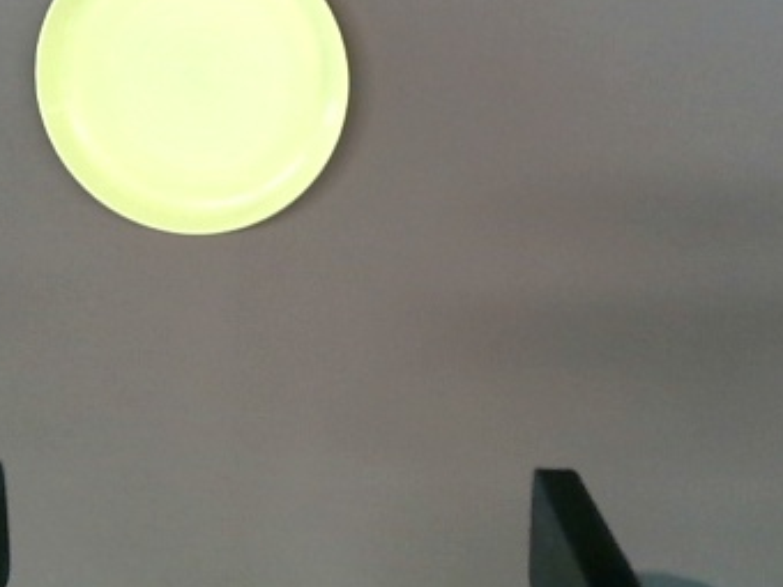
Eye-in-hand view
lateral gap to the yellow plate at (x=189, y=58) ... 7.4cm left
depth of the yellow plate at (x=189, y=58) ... 53.8cm
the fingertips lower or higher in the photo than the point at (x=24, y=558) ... higher
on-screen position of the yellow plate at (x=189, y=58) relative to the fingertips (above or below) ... above
